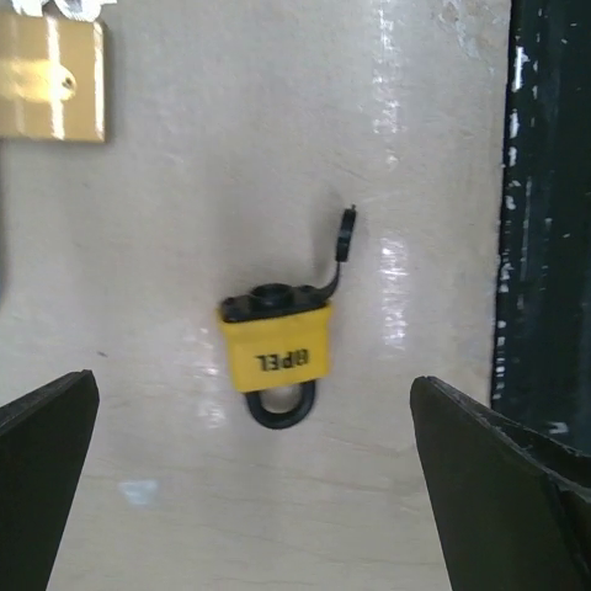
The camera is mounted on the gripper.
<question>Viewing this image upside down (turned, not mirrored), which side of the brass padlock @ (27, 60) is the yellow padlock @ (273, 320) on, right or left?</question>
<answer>left</answer>
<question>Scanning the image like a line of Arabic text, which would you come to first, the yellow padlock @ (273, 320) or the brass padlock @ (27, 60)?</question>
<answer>the yellow padlock</answer>
